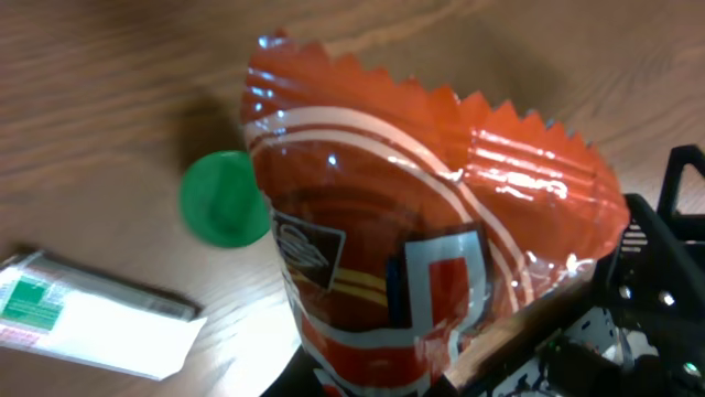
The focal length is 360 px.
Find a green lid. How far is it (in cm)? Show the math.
Location: (224, 207)
Edges: (205, 157), (237, 246)
Size in pixels = √((237 − 205)² + (246 − 157)²) = 95 px
True size ≈ 6.3 cm
Distance from the camera = focal length × true size / size in pixels = 360 × 6.3 / 95 = 23.9 cm
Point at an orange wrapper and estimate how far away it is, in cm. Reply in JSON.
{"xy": [392, 213], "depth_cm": 6.4}
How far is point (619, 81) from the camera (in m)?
0.470
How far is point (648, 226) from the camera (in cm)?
21.4
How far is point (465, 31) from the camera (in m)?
0.380
